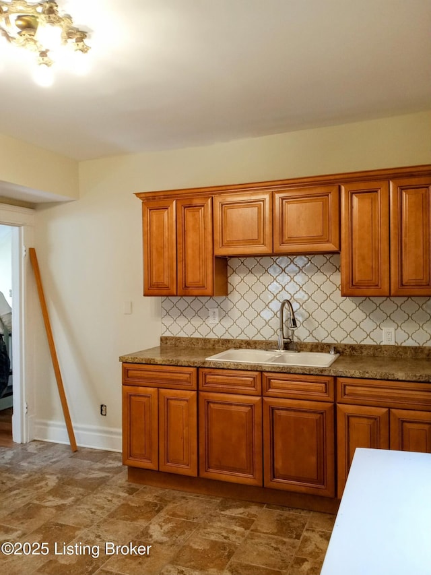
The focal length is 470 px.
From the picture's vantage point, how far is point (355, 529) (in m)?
0.97

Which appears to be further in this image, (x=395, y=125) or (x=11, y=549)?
(x=395, y=125)

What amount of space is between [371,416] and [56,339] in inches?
116

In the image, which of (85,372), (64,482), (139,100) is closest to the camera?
(139,100)

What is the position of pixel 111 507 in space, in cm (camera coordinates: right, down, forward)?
(-68, 143, 302)

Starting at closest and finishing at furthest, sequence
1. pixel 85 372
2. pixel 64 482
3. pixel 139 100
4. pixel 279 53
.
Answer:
pixel 279 53
pixel 139 100
pixel 64 482
pixel 85 372

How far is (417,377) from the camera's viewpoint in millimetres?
2629

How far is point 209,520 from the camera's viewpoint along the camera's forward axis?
9.29 ft

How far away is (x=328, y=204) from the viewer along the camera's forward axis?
3.09 metres

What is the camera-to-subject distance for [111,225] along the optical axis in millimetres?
4172

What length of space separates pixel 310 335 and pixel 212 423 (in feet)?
3.23

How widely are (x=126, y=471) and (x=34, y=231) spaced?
7.87ft

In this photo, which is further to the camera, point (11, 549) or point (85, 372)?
point (85, 372)

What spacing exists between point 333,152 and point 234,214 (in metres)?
0.87

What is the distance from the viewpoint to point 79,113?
10.2 ft

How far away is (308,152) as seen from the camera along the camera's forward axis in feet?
11.4

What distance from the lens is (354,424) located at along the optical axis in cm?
278

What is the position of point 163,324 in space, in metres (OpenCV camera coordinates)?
(-0.45, 0.32, 3.98)

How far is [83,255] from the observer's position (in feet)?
14.1

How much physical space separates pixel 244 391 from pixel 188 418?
0.45 meters

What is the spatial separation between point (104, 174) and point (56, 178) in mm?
410

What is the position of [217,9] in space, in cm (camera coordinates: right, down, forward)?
(1, -117, 197)
